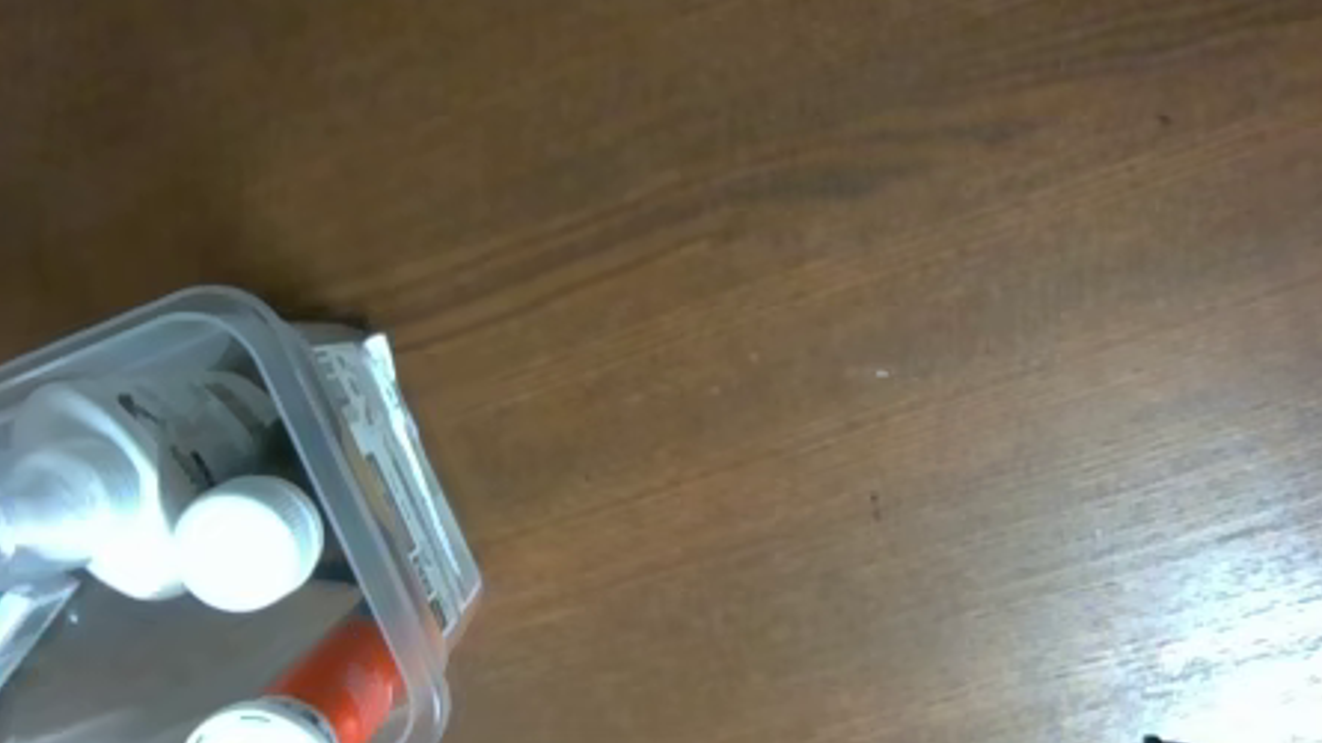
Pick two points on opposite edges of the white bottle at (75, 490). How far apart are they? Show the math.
True size: about 4.7 cm
Opposite edges: (75, 381), (75, 569)
Apparent size = 569 - 381 = 188 px
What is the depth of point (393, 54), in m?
0.31
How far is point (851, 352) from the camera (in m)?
0.32
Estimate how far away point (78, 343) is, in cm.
23.7
